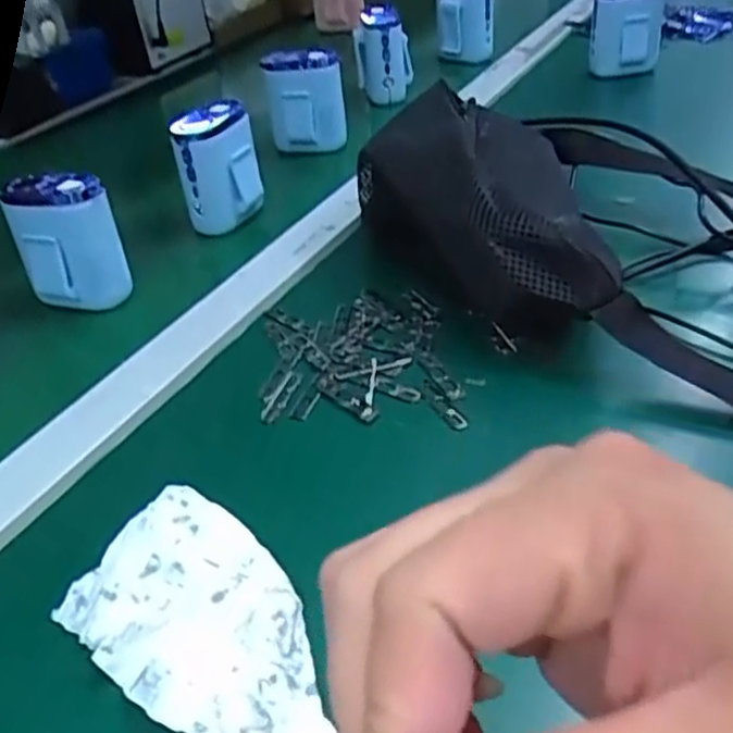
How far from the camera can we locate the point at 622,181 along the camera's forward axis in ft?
1.781

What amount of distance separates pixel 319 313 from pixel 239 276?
2.88 inches

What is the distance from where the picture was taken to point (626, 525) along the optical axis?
12.0 centimetres

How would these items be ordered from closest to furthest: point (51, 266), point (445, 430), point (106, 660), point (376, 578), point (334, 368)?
point (376, 578) < point (106, 660) < point (445, 430) < point (334, 368) < point (51, 266)

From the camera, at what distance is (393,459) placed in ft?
1.232

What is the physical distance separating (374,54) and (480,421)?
523 mm

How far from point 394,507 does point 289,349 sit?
13.7cm

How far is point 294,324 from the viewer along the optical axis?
47.4cm

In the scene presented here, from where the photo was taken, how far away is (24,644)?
303mm

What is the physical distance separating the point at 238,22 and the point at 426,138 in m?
0.706

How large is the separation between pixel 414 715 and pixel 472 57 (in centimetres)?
89.3

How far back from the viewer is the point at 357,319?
47.1 centimetres

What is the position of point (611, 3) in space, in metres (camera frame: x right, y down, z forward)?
(0.241, -0.356, 0.753)

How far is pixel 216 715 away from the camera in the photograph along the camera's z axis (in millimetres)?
258

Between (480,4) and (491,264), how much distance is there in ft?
1.821

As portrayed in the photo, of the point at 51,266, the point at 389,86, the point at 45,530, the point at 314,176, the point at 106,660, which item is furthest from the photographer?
the point at 389,86

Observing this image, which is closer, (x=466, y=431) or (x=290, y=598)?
(x=290, y=598)

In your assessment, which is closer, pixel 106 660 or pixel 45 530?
pixel 106 660

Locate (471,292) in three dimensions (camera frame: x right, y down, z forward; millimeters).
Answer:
(60, -43, 440)

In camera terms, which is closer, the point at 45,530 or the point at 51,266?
the point at 45,530

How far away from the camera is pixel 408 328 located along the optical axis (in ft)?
1.498

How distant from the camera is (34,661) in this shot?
11.70 inches

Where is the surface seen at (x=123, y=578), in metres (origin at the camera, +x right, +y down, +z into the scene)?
(-0.098, 0.085, 0.309)
